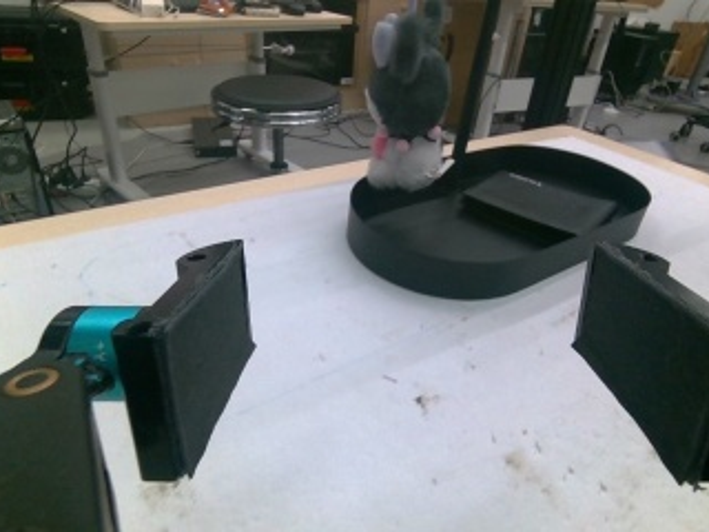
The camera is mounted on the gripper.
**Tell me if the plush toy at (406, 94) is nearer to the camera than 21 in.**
Yes

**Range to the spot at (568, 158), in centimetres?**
49.0 cm

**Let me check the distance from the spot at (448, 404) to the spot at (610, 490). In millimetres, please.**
79 mm

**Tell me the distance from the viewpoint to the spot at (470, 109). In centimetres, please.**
41.5 cm

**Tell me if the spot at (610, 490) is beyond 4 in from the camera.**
Yes

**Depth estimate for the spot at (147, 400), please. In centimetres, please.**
7.3 cm

